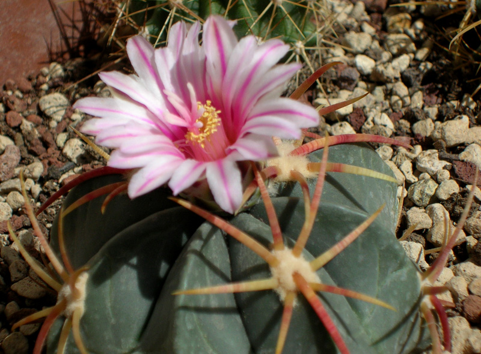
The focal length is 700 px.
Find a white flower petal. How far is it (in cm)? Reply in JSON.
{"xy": [144, 63], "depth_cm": 13.4}
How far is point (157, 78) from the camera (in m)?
0.135
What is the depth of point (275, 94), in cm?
12.1
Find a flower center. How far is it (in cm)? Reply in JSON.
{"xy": [204, 124], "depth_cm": 13.7}
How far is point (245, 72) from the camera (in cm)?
12.4
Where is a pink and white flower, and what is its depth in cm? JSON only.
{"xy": [196, 109], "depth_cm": 13.4}
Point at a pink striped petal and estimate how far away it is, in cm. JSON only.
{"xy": [217, 48], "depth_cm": 12.7}
